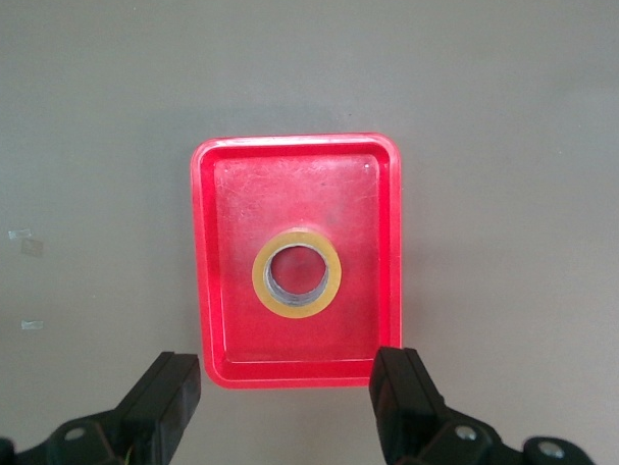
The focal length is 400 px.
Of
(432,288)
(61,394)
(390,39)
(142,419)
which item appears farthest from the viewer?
(61,394)

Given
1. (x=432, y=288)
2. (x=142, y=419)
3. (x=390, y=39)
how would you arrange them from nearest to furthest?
(x=142, y=419) → (x=390, y=39) → (x=432, y=288)

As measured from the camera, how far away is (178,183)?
1.743 feet

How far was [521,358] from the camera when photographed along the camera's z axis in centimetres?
54.6

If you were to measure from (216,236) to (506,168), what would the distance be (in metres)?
0.396

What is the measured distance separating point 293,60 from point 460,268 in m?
0.354

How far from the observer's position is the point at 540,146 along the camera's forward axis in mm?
510

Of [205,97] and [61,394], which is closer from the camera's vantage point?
[205,97]

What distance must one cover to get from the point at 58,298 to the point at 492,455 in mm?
605

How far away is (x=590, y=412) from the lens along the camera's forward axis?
0.553 meters

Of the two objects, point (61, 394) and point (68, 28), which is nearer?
point (68, 28)

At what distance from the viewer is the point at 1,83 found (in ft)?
1.714

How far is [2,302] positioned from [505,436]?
0.747 metres

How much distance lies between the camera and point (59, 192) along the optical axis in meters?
0.538

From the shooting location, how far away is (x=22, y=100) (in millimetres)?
524

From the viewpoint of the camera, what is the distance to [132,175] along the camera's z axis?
1.745 ft

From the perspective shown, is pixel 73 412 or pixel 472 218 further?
pixel 73 412

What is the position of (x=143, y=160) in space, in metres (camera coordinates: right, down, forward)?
(-0.223, -0.096, 0.529)

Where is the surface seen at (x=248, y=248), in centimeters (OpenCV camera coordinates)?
(-8.3, 2.2, 53.9)

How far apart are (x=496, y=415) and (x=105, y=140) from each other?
0.665m

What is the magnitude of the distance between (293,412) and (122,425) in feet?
1.601

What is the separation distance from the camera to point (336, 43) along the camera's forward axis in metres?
0.503

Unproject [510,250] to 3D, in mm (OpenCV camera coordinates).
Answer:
(272, 24, 528)
